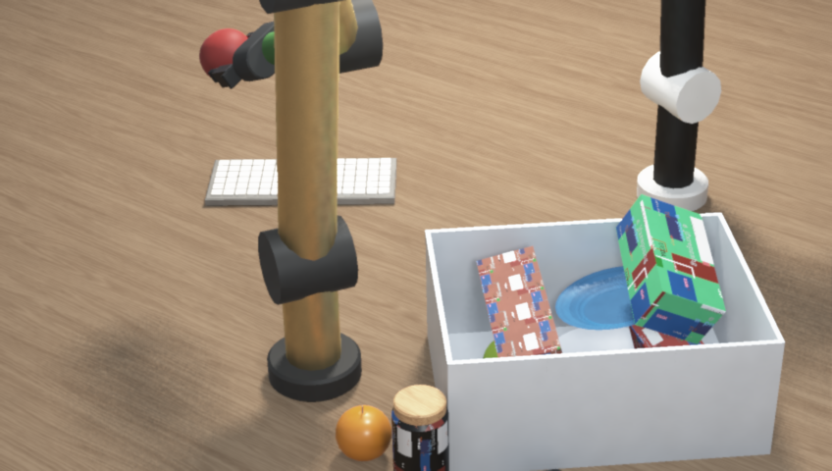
Operator: Quick check: the box at pixel 669,270 wider than 30cm? Format: JSON
Robot: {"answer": false}
Operator: Report the longest visible dimension of the box at pixel 669,270. Answer in centimeters. Format: JSON
Robot: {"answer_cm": 19}
Operator: Q: distance between the box at pixel 669,270 and the jar at pixel 420,430? Answer in centimeters. Format: JSON
Robot: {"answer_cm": 37}
Operator: What's the depth to the jar? Answer in centimeters. Format: JSON
Robot: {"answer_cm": 179}
